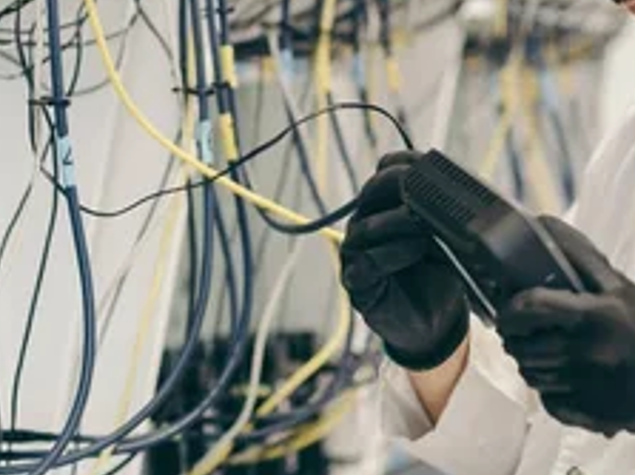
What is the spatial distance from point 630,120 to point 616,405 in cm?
52

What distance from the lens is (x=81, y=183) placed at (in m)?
1.60

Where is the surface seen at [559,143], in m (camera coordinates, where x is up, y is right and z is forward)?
(0.20, 0.50, 2.88)

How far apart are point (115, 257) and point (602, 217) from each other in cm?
57

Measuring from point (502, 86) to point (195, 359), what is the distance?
0.99 metres

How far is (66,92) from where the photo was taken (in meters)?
1.52

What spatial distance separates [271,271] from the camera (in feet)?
7.81

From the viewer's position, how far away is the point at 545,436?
58.7 inches

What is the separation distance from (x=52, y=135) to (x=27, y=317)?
0.31 m

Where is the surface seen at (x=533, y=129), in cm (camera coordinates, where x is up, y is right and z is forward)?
(22, 44, 285)

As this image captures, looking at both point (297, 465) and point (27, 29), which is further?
point (297, 465)

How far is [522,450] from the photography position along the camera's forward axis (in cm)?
157

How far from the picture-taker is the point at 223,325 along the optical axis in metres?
2.21

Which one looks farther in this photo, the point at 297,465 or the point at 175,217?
the point at 297,465

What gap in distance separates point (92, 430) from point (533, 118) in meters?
1.49

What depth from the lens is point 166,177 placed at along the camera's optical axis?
159 centimetres

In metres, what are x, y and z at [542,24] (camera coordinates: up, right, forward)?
(0.42, 0.45, 2.75)

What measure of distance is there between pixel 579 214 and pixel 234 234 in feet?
2.58

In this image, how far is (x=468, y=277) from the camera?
4.04ft

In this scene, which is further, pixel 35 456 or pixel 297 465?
pixel 297 465

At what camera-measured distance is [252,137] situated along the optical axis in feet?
7.21
